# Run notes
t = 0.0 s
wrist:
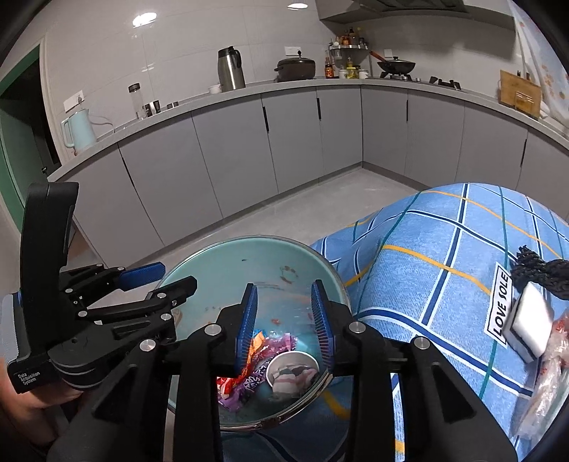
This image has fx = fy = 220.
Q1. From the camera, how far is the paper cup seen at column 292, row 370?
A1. Maybe 25.7 centimetres.

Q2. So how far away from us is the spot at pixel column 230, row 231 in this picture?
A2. Roughly 131.8 centimetres from the viewpoint.

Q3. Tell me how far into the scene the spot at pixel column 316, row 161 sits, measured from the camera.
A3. The depth is 146.0 centimetres.

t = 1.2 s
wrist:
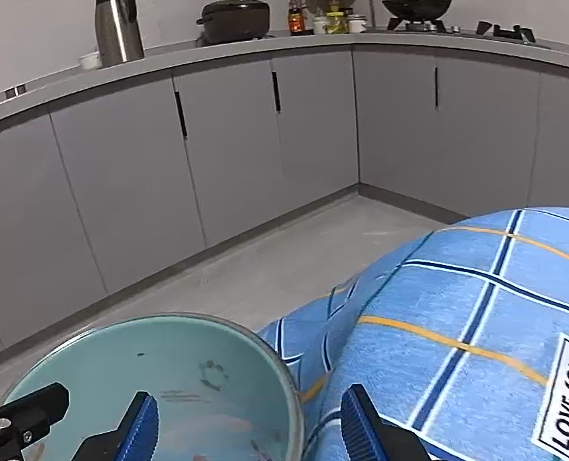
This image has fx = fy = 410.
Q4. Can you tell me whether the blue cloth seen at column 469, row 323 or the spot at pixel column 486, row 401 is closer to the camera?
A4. The closer one is the spot at pixel column 486, row 401.

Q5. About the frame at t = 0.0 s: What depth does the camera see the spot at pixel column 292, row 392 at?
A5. Looks like 21.7 centimetres.

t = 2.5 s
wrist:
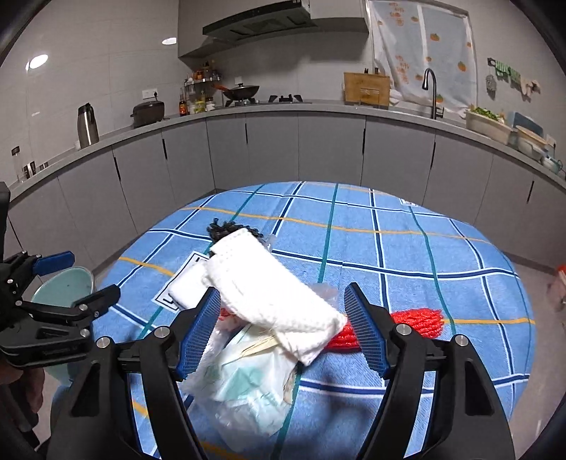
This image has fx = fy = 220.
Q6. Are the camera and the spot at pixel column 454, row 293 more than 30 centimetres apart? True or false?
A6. false

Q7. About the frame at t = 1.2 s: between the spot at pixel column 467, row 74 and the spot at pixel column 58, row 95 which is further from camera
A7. The spot at pixel column 467, row 74.

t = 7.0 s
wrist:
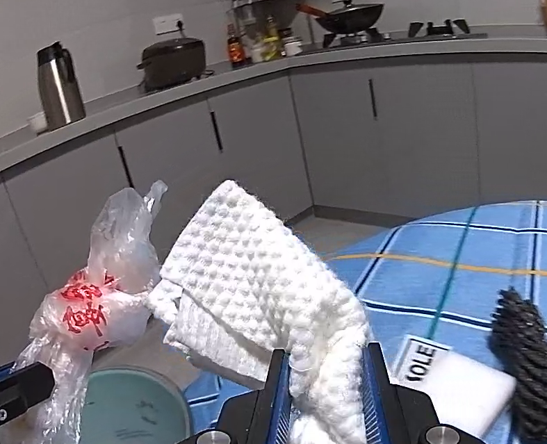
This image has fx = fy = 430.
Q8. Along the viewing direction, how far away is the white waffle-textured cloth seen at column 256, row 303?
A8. Roughly 12.6 centimetres from the viewpoint.

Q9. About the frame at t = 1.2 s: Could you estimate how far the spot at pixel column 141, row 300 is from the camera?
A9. Depth: 135.3 centimetres.

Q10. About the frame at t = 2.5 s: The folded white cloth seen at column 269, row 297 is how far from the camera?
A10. Its depth is about 14.1 centimetres.

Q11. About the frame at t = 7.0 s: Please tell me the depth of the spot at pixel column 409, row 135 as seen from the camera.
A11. It's 154.3 centimetres away.

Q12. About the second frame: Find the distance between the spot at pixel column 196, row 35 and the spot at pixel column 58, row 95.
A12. About 101.0 centimetres apart.

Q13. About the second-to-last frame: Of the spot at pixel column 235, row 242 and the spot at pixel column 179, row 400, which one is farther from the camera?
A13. It's the spot at pixel column 235, row 242.

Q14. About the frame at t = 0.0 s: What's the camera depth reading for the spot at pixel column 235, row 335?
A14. It's 7.8 centimetres away.

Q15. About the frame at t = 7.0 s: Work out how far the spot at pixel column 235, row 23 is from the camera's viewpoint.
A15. Around 222.9 centimetres.

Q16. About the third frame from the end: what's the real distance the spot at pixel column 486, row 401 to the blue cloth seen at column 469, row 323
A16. It's about 6.5 centimetres.

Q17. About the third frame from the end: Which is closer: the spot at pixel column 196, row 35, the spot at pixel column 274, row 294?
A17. I'd say the spot at pixel column 274, row 294.

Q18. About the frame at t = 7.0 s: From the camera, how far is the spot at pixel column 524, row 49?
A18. 108.9 centimetres.

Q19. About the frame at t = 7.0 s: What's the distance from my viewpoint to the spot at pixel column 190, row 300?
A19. Maybe 13.0 centimetres.

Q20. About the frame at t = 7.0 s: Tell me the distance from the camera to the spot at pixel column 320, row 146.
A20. Approximately 186.5 centimetres.

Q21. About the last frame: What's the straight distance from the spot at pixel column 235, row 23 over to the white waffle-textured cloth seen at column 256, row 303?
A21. About 240.1 centimetres, straight-line.

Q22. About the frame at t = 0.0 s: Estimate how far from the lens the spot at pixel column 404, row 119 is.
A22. Depth: 117.4 centimetres.

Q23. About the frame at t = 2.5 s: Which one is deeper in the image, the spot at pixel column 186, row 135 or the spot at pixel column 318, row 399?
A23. Farther: the spot at pixel column 186, row 135

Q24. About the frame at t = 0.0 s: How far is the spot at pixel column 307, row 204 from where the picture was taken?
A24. Approximately 144.1 centimetres.

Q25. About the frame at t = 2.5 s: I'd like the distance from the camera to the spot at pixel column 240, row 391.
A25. 11.4 centimetres, roughly.

